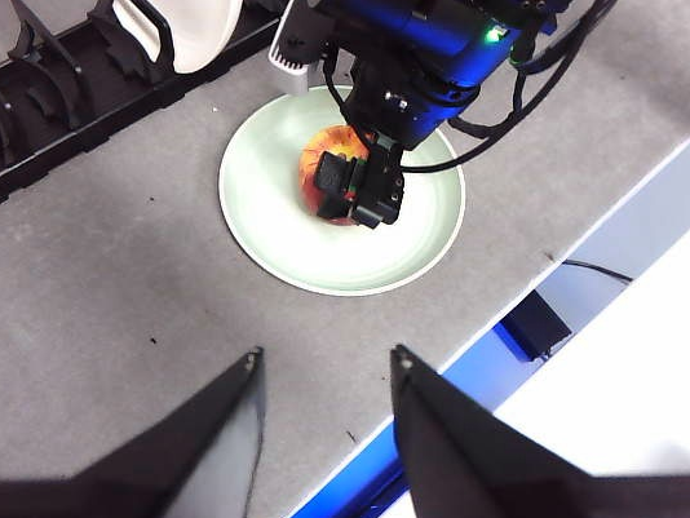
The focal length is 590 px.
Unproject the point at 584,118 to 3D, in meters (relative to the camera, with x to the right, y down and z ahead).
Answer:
(0.222, -0.131, 0.551)

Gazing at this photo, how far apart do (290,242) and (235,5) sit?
0.602 feet

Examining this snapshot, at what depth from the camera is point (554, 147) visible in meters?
0.534

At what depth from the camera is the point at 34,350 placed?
0.420 m

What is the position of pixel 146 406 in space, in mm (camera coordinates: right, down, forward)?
(-139, 103, 411)

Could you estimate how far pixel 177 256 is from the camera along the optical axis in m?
0.461

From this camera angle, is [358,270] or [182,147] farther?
[182,147]

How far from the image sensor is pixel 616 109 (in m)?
0.559

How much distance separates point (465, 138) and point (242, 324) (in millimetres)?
260

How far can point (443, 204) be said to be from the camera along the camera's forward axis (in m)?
0.488

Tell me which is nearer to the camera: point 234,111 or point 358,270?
point 358,270

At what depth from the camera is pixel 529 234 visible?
1.618 ft

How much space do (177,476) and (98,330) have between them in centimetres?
38.7

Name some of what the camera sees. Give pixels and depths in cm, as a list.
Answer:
- plate [292,234]: 47.1 cm

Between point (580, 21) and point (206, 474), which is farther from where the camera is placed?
point (580, 21)

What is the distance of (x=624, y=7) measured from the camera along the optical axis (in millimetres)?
619

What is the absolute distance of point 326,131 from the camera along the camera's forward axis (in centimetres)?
46.2

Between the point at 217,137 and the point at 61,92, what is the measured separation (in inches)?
5.20
